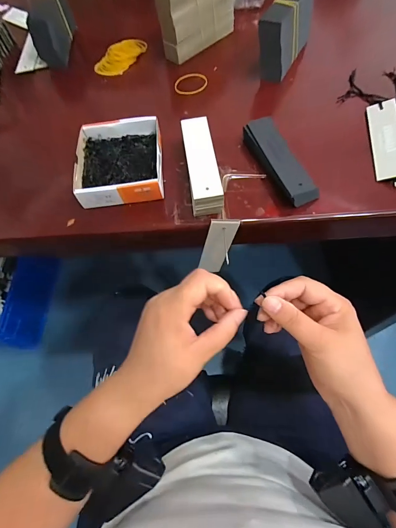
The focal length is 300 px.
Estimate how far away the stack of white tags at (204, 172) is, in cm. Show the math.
Edge pixels: (196, 117), (210, 215)
Physical size ≈ 11.7 cm
Apparent size = √((210 − 196)² + (215 − 117)²) = 99 px
Depth = focal length × physical size ÷ apparent size = 300 × 11.7 ÷ 99 = 35.5 cm
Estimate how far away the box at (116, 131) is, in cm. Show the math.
Edge pixels: (119, 119), (119, 205)
Physical size ≈ 10.6 cm
Apparent size = 205 − 119 = 86 px
Depth = focal length × physical size ÷ apparent size = 300 × 10.6 ÷ 86 = 37.0 cm
